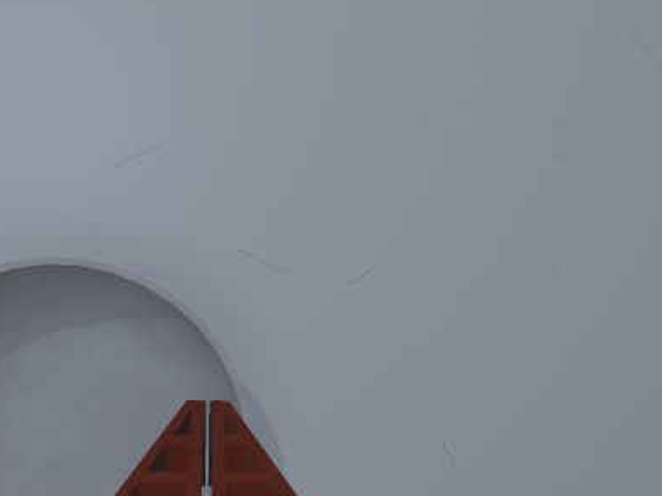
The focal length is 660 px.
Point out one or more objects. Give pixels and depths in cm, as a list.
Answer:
- bowl (29, 419): 30.4 cm

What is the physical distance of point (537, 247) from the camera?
13.10 inches

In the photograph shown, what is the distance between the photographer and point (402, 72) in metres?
0.311

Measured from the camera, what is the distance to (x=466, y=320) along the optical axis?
13.10 inches

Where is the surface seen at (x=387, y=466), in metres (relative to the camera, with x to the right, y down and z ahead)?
(0.025, 0.106, 0.338)

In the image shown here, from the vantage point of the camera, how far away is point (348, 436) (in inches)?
13.09

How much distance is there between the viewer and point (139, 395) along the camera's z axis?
0.310 metres

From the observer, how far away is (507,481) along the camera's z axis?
13.68 inches

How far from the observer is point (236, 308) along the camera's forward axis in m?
0.315

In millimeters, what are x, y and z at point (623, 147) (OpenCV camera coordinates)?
(134, -48, 332)

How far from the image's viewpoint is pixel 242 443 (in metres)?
0.143
